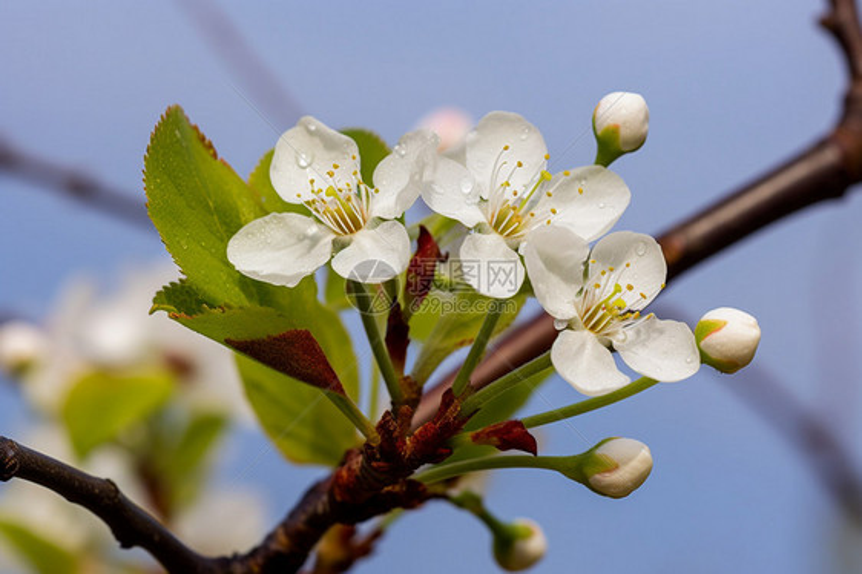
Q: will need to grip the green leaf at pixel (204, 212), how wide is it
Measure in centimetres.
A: Approx. 1.4 centimetres
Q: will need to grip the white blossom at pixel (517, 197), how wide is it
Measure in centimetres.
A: Approx. 2.4 centimetres
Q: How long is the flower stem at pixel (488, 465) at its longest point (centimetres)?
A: Approx. 1.8 centimetres
